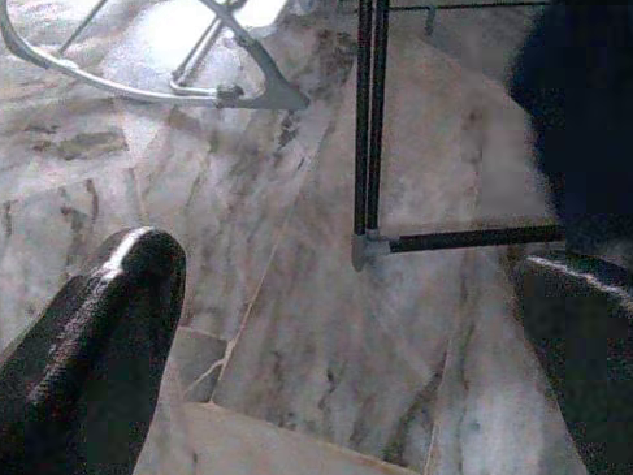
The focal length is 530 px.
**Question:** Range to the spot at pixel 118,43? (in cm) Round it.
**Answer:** 110 cm from the camera.

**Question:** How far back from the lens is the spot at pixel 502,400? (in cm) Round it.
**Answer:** Estimated at 72 cm.

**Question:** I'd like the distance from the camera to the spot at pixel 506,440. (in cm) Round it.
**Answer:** The camera is 69 cm from the spot at pixel 506,440.

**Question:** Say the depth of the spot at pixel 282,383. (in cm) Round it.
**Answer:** Its depth is about 72 cm.

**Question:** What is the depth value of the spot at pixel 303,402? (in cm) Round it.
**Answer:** Close to 71 cm.

